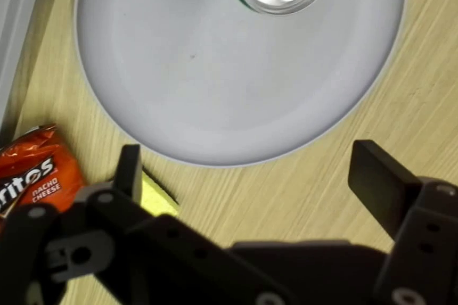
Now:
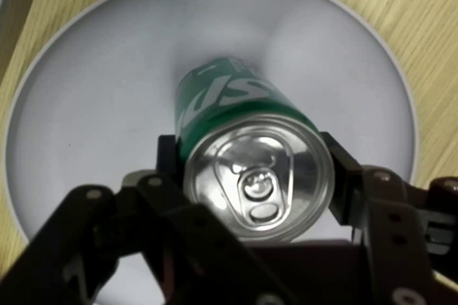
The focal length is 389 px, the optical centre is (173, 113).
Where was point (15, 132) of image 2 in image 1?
[81, 3]
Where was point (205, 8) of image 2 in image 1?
out of view
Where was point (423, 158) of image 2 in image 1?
[412, 4]
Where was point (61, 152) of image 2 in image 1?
[118, 21]
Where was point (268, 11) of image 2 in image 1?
out of view
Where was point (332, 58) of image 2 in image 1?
out of view
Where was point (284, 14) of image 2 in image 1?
out of view
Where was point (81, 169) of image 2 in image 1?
[134, 35]
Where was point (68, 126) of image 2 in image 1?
out of view
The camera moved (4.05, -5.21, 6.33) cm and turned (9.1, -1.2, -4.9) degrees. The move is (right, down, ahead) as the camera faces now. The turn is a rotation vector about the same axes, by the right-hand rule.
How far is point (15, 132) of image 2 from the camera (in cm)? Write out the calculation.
Same point in image 1: (81, 3)
Lens distortion: small
Corrected for the turn = (81, 3) rotated by (-9.1, 1.2, 4.9) degrees = (99, 61)
Disparity in x = 99 - 15 = 84 px
Pixels from centre = 99 - 173 = -74 px
Depth = (focal length * move right - pixels from centre * move ahead) / disparity = (389 * 4.05 - (-74) * 6.33) / 84 = (1575.45 - (-468.42)) / 84 = 2043.87 / 84 = 24.3 cm
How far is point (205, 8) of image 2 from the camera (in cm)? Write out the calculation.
Same point in image 1: out of view, so can't triangulate
Depth ≈ 22.3 cm
